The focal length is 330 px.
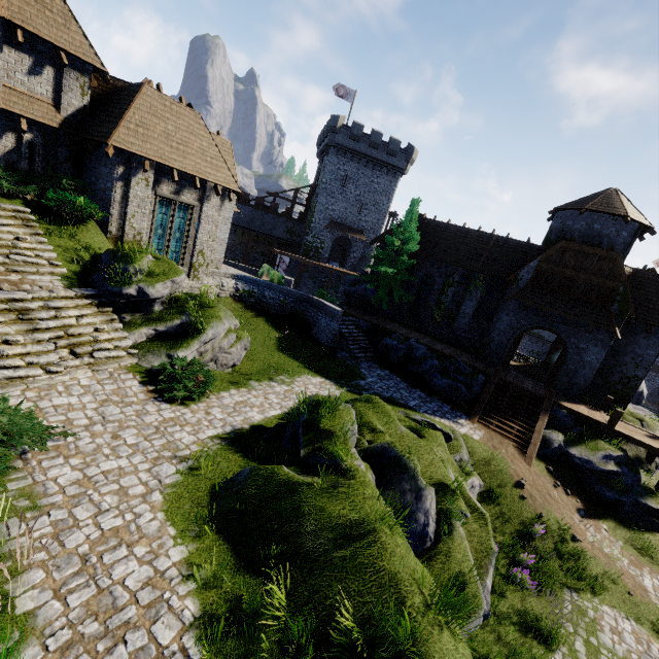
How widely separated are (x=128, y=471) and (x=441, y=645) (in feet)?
22.7

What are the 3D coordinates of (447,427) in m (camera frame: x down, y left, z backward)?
(4.65, -5.58, -15.59)

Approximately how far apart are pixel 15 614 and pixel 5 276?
10.1 metres

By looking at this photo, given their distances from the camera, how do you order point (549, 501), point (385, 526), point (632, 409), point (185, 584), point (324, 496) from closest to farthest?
point (185, 584), point (385, 526), point (324, 496), point (549, 501), point (632, 409)

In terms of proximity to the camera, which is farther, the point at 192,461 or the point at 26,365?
the point at 26,365

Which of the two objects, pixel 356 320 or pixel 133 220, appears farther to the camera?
pixel 356 320

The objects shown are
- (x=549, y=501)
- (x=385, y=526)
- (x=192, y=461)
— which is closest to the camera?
(x=385, y=526)

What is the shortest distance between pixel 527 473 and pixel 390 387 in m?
7.61

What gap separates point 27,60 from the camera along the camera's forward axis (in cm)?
1323

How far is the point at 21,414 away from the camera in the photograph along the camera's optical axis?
6867 mm

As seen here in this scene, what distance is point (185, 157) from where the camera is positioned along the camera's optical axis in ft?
54.5

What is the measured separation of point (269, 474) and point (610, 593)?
13.9 m

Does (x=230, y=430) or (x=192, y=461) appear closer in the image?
(x=192, y=461)

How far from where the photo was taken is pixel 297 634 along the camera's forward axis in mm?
5121

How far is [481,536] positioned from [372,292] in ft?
63.6

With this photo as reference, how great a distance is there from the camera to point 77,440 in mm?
7785

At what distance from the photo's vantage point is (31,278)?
36.1 feet

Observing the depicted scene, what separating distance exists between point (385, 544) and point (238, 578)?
2.75 m

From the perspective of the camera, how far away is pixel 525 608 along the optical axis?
1050cm

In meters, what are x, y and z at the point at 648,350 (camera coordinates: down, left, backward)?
(1.34, -20.30, -20.98)

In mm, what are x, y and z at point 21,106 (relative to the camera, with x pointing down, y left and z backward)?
(-9023, 12482, -13336)

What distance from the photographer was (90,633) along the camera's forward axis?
4.57 meters

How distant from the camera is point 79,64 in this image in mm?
14328
